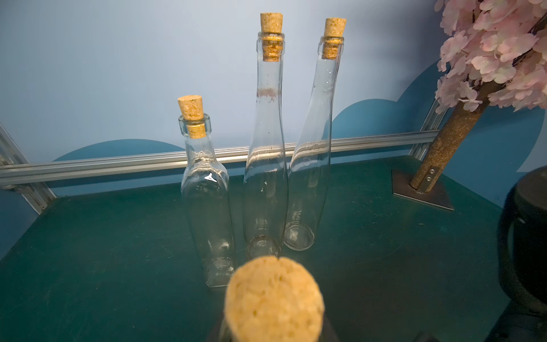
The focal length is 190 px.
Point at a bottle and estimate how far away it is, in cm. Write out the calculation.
Pixel: (204, 187)
Opposite edges: (181, 193), (228, 188)
Span in the image = √((228 − 181)² + (193 − 188)²) = 47 px
Physical span ≈ 5.1 cm
Distance = focal length × physical span / span in the image = 190 × 5.1 / 47 = 20.6 cm
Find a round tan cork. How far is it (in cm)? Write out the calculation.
Pixel: (270, 19)
Opposite edges: (260, 22), (282, 22)
Span in the image = 282 − 260 = 22 px
Physical span ≈ 2.0 cm
Distance = focal length × physical span / span in the image = 190 × 2.0 / 22 = 17.3 cm
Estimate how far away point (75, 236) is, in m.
0.38
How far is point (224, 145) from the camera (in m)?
0.54
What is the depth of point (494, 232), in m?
0.45
